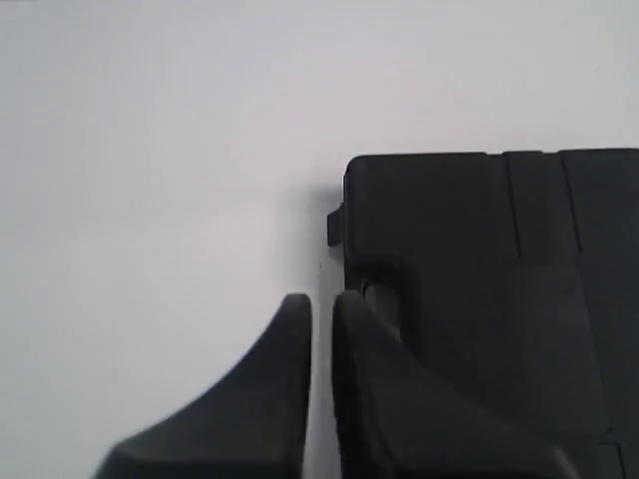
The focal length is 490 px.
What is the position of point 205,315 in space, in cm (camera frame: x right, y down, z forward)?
(-8.7, 7.6, 38.0)

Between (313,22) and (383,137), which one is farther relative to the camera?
(313,22)

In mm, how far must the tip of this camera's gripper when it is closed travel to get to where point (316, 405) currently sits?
251

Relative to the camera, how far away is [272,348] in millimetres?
89

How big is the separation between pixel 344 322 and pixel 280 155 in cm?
33.2

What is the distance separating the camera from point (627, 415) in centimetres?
28.0

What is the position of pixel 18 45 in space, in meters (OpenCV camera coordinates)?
(-0.295, -0.170, 0.490)

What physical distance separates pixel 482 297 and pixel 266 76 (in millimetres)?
273

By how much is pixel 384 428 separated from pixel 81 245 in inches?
15.90

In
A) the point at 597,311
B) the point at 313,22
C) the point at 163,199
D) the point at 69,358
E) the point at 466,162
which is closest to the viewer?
the point at 597,311

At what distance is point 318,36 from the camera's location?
0.458 metres

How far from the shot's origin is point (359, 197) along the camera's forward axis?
13.39 inches

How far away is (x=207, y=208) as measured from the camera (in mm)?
411

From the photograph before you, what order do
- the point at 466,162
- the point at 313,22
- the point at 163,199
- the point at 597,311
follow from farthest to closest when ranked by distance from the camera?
the point at 313,22, the point at 163,199, the point at 466,162, the point at 597,311

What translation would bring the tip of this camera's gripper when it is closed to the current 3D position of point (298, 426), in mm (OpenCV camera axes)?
(-4, -5, -55)

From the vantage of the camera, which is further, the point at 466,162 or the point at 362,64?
the point at 362,64

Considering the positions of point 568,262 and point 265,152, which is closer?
point 568,262

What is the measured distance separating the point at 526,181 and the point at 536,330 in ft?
0.326

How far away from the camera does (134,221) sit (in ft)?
1.355

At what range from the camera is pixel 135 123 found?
17.55 inches

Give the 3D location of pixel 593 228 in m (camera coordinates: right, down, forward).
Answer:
(0.177, 0.007, 0.319)

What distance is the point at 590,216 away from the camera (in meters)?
0.322

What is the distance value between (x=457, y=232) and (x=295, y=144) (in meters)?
0.165

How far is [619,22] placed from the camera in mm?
432

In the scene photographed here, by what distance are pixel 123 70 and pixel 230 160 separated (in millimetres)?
146

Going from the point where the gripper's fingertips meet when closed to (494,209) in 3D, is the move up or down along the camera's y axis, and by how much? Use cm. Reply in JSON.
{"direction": "up", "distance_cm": 3.8}

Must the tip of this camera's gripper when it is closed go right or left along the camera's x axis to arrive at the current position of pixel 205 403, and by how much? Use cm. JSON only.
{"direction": "left", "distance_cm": 1.7}
